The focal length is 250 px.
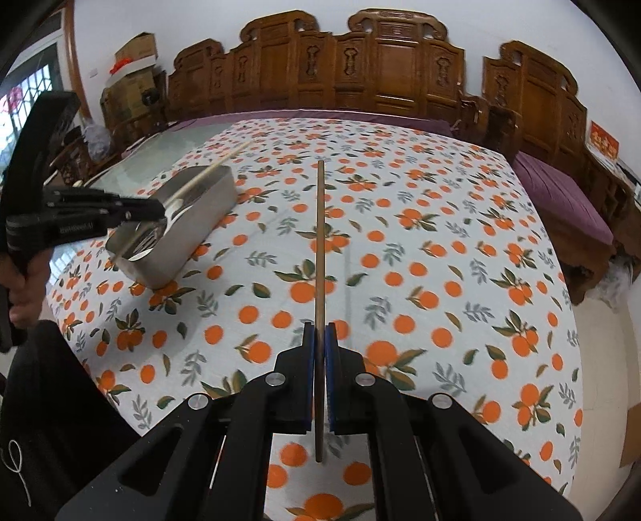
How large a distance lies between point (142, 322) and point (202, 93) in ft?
6.05

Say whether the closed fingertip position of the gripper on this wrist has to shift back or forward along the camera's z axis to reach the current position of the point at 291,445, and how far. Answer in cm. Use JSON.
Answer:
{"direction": "forward", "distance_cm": 2.5}

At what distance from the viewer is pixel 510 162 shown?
1.838 feet

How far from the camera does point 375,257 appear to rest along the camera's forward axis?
27.2cm

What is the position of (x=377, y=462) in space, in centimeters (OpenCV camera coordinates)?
(1.5, 4.9, 4.8)

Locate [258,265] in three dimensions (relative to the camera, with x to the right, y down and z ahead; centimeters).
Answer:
(-6.8, -0.5, 27.4)

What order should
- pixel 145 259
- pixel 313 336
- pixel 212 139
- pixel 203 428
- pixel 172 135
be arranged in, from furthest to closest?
pixel 172 135, pixel 212 139, pixel 145 259, pixel 313 336, pixel 203 428

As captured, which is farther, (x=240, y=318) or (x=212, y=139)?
(x=212, y=139)

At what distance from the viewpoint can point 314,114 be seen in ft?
3.49

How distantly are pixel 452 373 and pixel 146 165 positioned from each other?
89.4cm

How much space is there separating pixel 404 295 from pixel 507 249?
0.19 m

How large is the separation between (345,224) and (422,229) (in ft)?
0.33

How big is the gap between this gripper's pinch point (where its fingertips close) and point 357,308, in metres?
0.11

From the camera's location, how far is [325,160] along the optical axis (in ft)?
1.44

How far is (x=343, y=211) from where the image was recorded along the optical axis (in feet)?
1.08

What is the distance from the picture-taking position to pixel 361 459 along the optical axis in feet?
0.47

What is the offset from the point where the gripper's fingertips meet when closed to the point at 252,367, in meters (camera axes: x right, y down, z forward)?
(-0.059, 0.048, 0.069)

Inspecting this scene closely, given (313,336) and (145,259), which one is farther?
(145,259)

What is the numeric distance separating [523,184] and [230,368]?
3.011 ft

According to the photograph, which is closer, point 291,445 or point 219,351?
point 291,445

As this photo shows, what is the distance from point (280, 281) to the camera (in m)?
0.26

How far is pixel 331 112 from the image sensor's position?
1.06 m

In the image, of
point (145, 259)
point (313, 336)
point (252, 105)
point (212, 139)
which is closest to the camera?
point (313, 336)

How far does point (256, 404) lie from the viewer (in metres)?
0.07

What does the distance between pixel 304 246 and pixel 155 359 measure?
21.2cm

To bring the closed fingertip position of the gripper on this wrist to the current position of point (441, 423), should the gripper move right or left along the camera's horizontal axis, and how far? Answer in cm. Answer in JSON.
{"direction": "right", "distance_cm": 3.5}

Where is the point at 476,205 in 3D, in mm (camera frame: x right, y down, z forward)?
(257, -106, 334)
